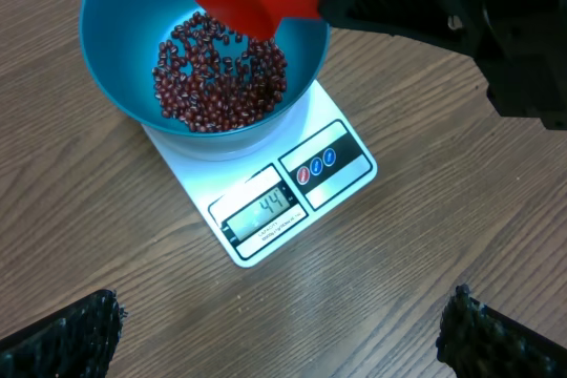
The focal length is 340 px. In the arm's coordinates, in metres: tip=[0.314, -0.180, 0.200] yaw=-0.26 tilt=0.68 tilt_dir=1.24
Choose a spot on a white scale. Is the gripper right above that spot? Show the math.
White scale: at (260, 193)
Spot straight below the gripper: (271, 281)
Offset right in the image ≈ -0.011 m
Offset up in the image ≈ 0.074 m
Image right, in the arm's axes = (cos(yaw), sin(yaw)) = (cos(-0.26), sin(-0.26)) = (0.966, -0.257)
Image up, in the arm's axes = (-sin(yaw), cos(yaw)) = (0.257, 0.966)
Move = offset right * image right + offset up * image up = -0.011 * (0.966, -0.257) + 0.074 * (0.257, 0.966) = (0.008, 0.074) m
Target = tip + move = (0.314, -0.180) + (0.008, 0.074) = (0.322, -0.106) m
Distance to move = sqrt(0.008^2 + 0.074^2) = 0.074 m
Lined up (within 0.02 m)? 0.074 >= 0.02, so no
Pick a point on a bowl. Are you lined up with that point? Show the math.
Bowl: at (125, 26)
Spot straight below the gripper: (271, 281)
Offset right in the image ≈ -0.118 m
Offset up in the image ≈ 0.192 m
Image right, in the arm's axes = (cos(yaw), sin(yaw)) = (cos(-0.26), sin(-0.26)) = (0.966, -0.257)
Image up, in the arm's axes = (-sin(yaw), cos(yaw)) = (0.257, 0.966)
Move = offset right * image right + offset up * image up = -0.118 * (0.966, -0.257) + 0.192 * (0.257, 0.966) = (-0.065, 0.216) m
Target = tip + move = (0.314, -0.180) + (-0.065, 0.216) = (0.249, 0.036) m
Distance to move = sqrt((-0.065)^2 + 0.216^2) = 0.226 m
Lined up (within 0.02 m)? 0.226 >= 0.02, so no
